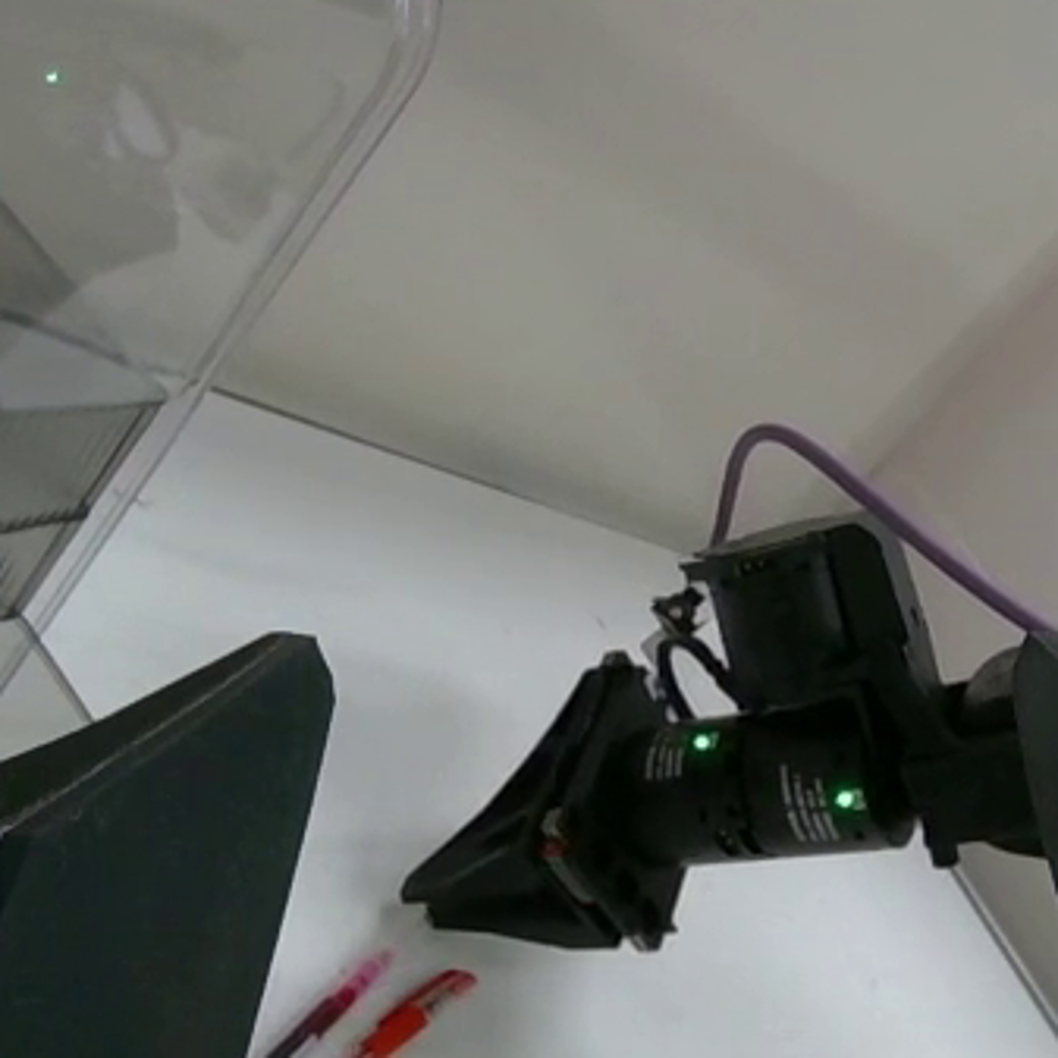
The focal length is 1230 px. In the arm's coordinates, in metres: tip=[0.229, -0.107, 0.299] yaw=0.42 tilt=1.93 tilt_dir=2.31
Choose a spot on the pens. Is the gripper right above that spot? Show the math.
Pens: pixel (394, 1031)
Where the gripper would land: below the image
Offset right in the image ≈ 0.087 m
Offset up in the image ≈ 0.204 m
Image right, in the arm's axes = (cos(yaw), sin(yaw)) = (cos(0.42), sin(0.42)) = (0.913, 0.408)
Image up, in the arm's axes = (-sin(yaw), cos(yaw)) = (-0.408, 0.913)
Move = offset right × image right + offset up × image up = 0.087 × (0.913, 0.408) + 0.204 × (-0.408, 0.913) = (-0.004, 0.222) m
Target = tip + move = (0.229, -0.107) + (-0.004, 0.222) = (0.225, 0.115) m
Distance to move = √((-0.004)² + 0.222²) = 0.222 m
Lined up (within 0.02 m)? 0.222 ≥ 0.02, so no
